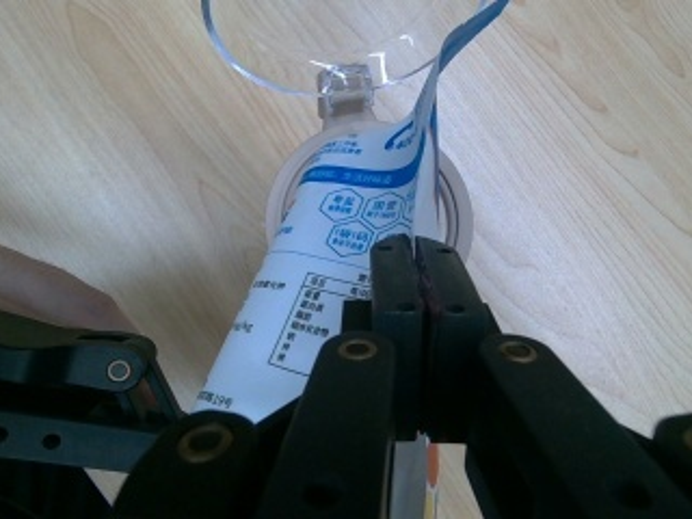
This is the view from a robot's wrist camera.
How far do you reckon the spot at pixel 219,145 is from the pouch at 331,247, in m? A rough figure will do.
Between the spot at pixel 219,145 and the pouch at 331,247, the distance is 0.16 m.

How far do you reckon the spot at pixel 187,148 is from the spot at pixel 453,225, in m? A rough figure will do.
Between the spot at pixel 187,148 and the spot at pixel 453,225, the distance is 0.17 m.

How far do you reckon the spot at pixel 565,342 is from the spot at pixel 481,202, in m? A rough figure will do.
Between the spot at pixel 565,342 and the spot at pixel 481,202, the distance is 0.10 m.

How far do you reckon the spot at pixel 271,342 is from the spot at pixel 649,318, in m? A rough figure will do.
Between the spot at pixel 271,342 and the spot at pixel 649,318, the distance is 0.26 m.

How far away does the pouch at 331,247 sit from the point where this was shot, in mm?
The pouch at 331,247 appears at a camera distance of 135 mm.

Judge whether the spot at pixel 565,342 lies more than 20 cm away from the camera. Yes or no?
Yes

